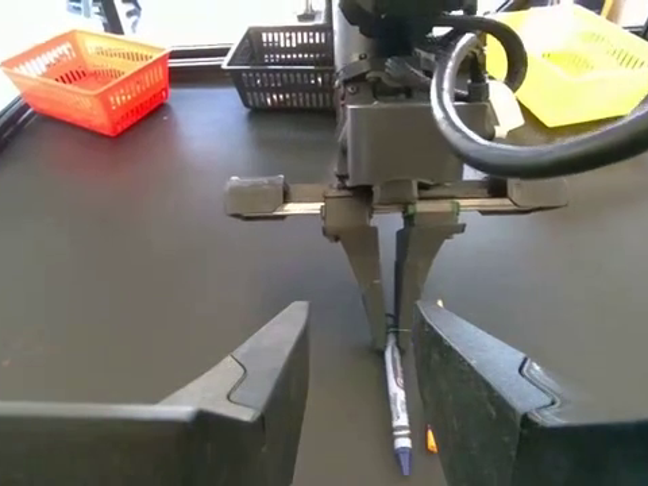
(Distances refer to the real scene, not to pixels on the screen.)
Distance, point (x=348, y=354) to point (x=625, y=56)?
Approximately 42.0 cm
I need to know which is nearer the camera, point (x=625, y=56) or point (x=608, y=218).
Point (x=608, y=218)
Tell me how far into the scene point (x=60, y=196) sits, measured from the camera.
Approximately 37.3 cm
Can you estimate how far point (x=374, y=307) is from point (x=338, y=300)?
Approximately 4.5 cm
